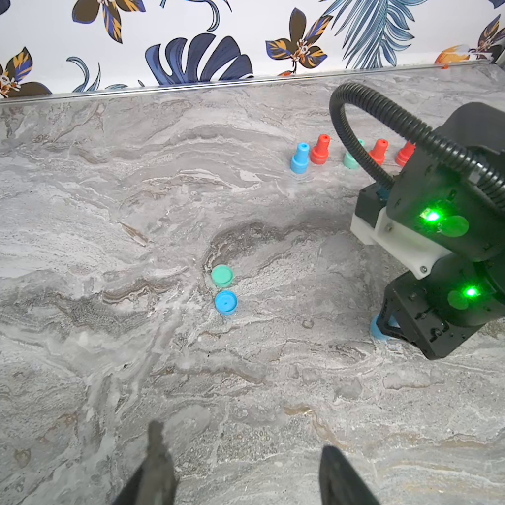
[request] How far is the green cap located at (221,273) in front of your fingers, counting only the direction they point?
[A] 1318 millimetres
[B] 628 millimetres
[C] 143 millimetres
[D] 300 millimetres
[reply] [D] 300 millimetres
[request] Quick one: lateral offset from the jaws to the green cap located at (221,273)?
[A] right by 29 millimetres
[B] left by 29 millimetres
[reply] [B] left by 29 millimetres
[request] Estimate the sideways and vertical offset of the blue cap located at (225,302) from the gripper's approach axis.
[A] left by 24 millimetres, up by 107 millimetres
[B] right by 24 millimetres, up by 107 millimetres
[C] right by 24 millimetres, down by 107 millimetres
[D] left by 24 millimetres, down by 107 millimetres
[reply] [D] left by 24 millimetres, down by 107 millimetres
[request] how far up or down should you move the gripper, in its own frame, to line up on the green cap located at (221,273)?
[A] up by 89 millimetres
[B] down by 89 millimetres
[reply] [B] down by 89 millimetres
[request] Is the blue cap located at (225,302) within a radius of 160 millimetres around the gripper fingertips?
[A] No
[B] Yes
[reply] [A] No
